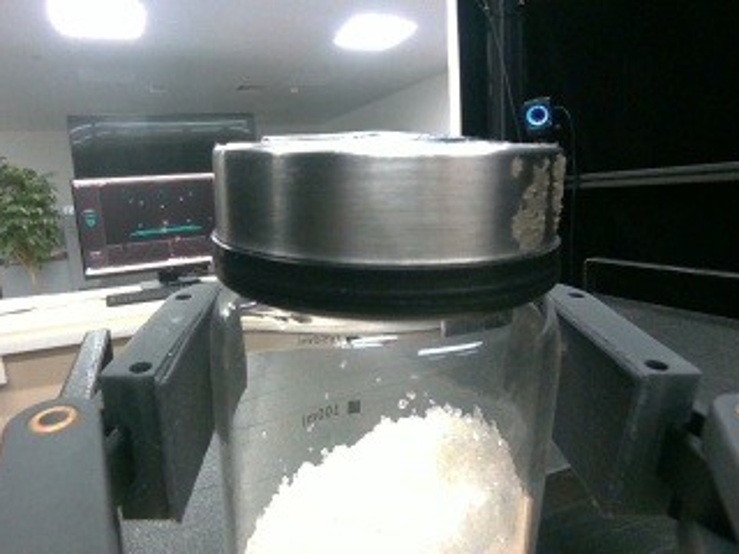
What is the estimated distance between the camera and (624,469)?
0.255ft

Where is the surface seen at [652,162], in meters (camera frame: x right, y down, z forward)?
(0.629, -0.255, 1.162)

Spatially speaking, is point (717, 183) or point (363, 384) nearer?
point (363, 384)

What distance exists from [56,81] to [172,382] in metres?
4.506

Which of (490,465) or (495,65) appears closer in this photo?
(490,465)

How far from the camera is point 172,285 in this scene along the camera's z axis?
5.587 ft

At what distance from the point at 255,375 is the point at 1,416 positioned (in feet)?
5.100

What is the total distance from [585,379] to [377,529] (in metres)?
0.043

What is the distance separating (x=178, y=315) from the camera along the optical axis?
0.286 feet

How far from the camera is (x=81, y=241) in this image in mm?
1578

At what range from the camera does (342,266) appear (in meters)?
0.065

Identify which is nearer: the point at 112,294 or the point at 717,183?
the point at 717,183

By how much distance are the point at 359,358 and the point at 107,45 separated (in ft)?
12.967

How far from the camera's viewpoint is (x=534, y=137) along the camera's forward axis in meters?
1.315

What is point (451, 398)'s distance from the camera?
0.232 feet

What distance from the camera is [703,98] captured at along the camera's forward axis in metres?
1.063

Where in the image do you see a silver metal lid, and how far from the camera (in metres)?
[382,201], 0.064 metres

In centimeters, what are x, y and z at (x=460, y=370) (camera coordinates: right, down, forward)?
(1.2, 1.3, 7.1)
